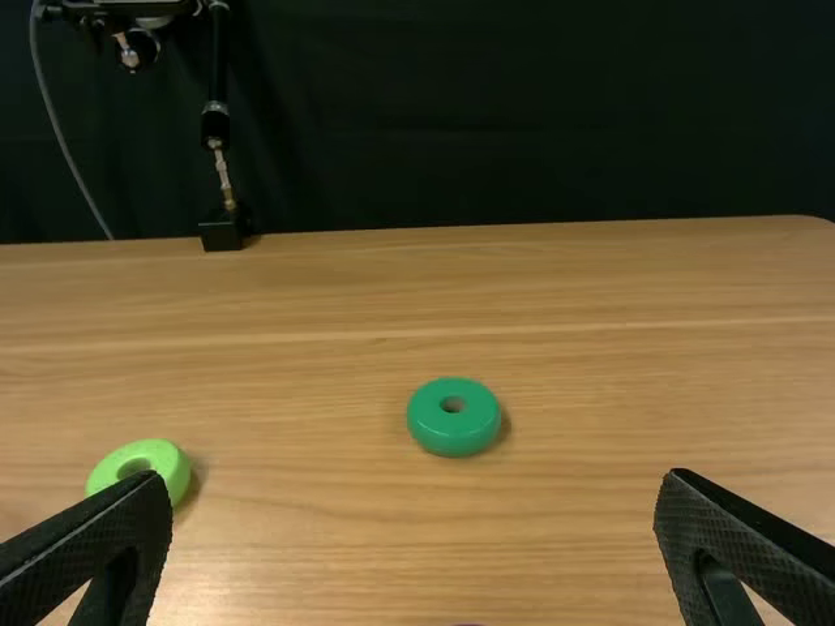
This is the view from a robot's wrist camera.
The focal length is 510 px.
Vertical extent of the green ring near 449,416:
0.021 meters
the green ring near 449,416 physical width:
0.056 meters
